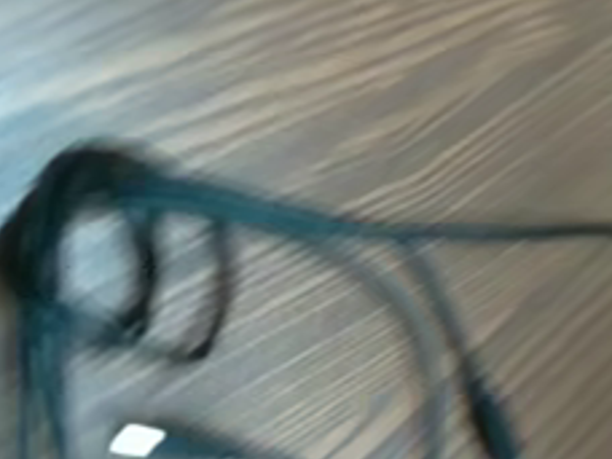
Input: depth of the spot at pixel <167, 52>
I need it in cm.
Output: Roughly 32.2 centimeters
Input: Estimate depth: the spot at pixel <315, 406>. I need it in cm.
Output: Roughly 33.3 centimeters
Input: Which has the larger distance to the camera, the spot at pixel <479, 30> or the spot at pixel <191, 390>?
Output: The spot at pixel <479, 30>
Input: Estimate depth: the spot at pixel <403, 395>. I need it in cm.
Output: Roughly 34.8 centimeters
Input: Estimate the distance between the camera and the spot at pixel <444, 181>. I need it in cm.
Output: Roughly 36.4 centimeters
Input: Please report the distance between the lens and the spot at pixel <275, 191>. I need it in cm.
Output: Roughly 33.4 centimeters
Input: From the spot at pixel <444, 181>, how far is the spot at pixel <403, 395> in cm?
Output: Roughly 9.0 centimeters
